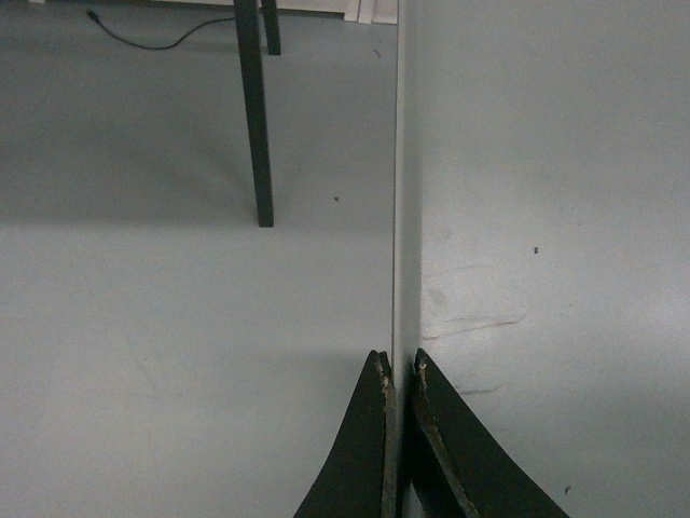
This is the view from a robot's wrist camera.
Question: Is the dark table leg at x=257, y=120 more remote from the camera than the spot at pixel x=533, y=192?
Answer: Yes

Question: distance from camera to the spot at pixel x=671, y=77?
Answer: 13.4 cm

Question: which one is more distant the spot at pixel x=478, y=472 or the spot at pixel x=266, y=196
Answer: The spot at pixel x=266, y=196

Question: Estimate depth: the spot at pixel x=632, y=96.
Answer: 13.1 cm

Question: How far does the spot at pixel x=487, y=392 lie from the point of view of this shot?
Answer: 10.0 cm

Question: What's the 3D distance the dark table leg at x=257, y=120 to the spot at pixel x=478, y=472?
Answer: 85.7 cm

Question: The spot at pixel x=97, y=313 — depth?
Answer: 94.7 cm

